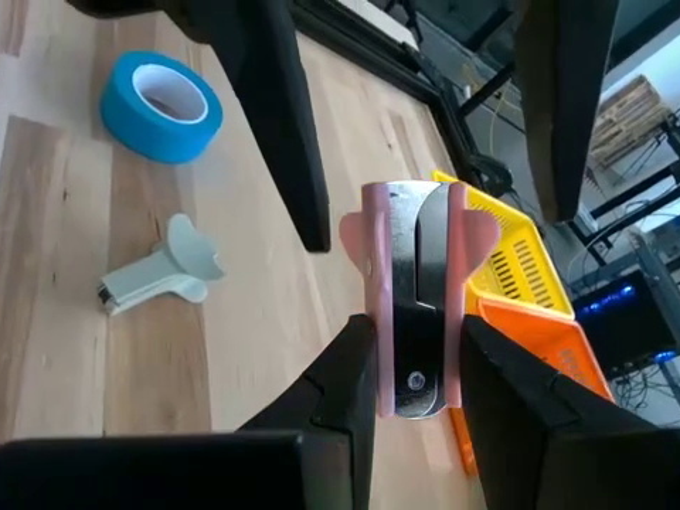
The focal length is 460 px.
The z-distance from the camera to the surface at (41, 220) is 0.212m.
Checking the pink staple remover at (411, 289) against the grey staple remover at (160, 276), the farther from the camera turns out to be the grey staple remover.
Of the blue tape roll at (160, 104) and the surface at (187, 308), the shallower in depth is the surface at (187, 308).
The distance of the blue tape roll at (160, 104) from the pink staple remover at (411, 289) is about 0.230m.
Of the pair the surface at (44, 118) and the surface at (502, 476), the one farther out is the surface at (44, 118).
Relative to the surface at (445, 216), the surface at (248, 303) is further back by 0.160m.
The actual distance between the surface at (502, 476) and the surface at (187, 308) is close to 0.190m.
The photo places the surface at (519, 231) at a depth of 0.442m.
